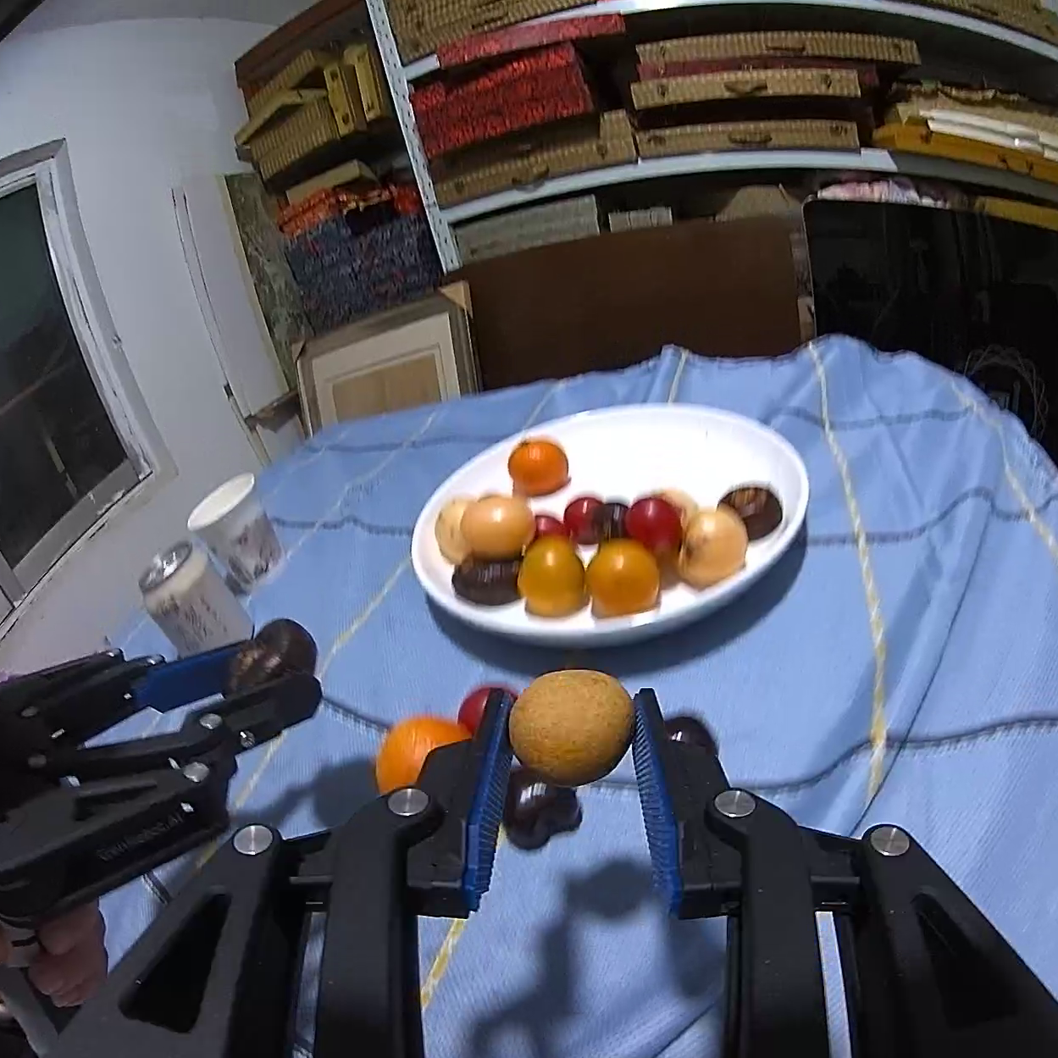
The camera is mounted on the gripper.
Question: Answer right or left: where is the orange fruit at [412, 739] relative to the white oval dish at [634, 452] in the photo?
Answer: Left.

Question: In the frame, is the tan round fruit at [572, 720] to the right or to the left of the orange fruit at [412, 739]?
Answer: Right.

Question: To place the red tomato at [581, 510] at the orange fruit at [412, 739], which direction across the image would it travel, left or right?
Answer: Left.

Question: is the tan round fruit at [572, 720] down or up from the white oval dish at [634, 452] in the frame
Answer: Down.

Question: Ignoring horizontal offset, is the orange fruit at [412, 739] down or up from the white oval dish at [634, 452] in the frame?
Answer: Down.

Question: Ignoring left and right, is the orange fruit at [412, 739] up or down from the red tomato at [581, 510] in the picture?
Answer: Down.

